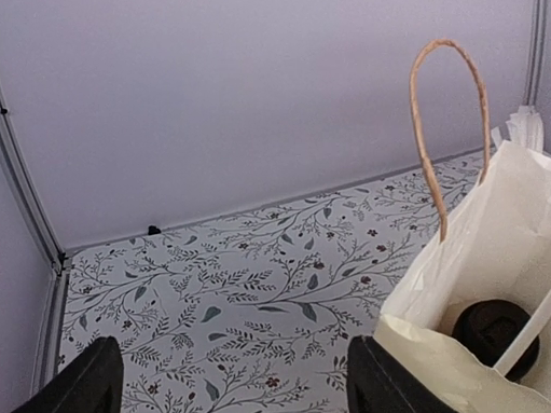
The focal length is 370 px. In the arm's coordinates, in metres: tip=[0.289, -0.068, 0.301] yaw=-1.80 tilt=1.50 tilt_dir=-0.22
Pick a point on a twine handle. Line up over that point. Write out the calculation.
Twine handle: pixel (426, 163)
Where the gripper would land: below the picture
Error right in the picture ≈ 0.095 m
Error up in the picture ≈ 0.089 m
Picture right, in the arm's axes = (cos(yaw), sin(yaw)) = (cos(-1.80), sin(-1.80)) = (-0.227, -0.974)
Picture up, in the arm's axes = (-sin(yaw), cos(yaw)) = (0.974, -0.227)
Move = error right × picture right + error up × picture up = 0.095 × (-0.227, -0.974) + 0.089 × (0.974, -0.227) = (0.065, -0.113) m
Goal = tip + move = (0.289, -0.068) + (0.065, -0.113) = (0.354, -0.181) m
Distance to move = √(0.065² + (-0.113)²) = 0.130 m
Lined up already (within 0.02 m)? 0.130 ≥ 0.02, so no
